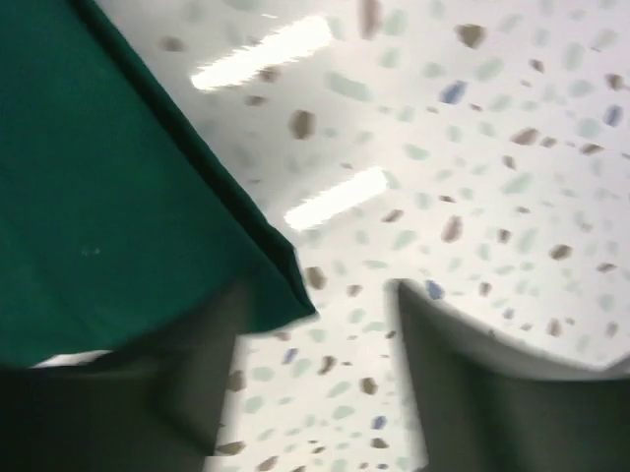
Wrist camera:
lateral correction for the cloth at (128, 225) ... 12.2 cm to the left
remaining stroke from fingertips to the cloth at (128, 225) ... 8.2 cm
